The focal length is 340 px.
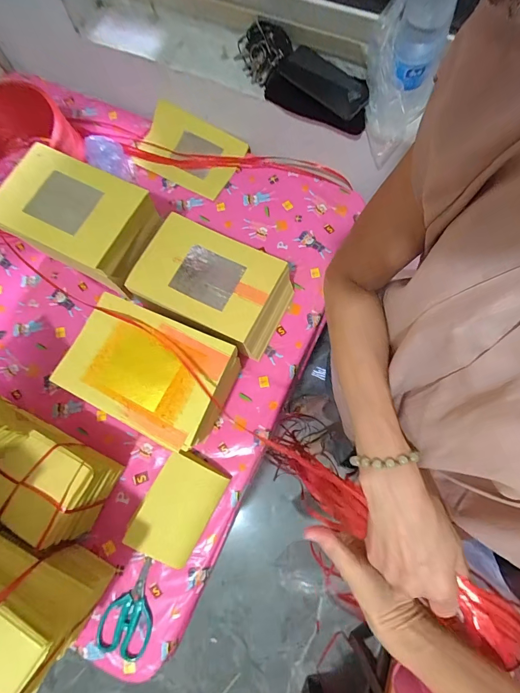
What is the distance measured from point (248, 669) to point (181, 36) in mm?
1754

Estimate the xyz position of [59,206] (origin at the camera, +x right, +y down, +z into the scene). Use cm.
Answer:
(-33.5, -23.4, 57.5)

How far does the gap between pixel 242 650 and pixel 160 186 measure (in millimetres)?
1428

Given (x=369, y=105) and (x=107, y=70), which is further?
(x=107, y=70)

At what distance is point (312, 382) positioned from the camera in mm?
1321

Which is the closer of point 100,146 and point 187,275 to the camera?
point 187,275

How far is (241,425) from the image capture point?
24.41 inches

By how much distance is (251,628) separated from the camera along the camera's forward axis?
115.1 cm

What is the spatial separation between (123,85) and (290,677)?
182.6 centimetres

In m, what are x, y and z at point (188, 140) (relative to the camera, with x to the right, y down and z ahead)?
(-0.157, -0.454, 0.757)

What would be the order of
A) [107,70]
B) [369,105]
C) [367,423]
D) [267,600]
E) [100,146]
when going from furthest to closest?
1. [267,600]
2. [107,70]
3. [100,146]
4. [369,105]
5. [367,423]

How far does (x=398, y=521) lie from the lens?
289mm

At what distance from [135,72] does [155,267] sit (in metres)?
0.57

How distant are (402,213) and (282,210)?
1.622 ft

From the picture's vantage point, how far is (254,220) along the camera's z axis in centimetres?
74.1

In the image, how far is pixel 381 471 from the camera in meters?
0.29

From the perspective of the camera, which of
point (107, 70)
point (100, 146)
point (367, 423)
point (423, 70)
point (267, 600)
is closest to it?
point (367, 423)

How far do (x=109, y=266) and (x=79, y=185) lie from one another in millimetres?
148

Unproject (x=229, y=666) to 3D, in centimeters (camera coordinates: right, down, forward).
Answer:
(-9.9, 105.0, 111.1)

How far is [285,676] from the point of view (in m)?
1.10

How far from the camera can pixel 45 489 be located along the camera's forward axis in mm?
487

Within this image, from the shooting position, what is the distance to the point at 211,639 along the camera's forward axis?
1.13 meters

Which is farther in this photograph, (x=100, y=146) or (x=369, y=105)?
(x=100, y=146)
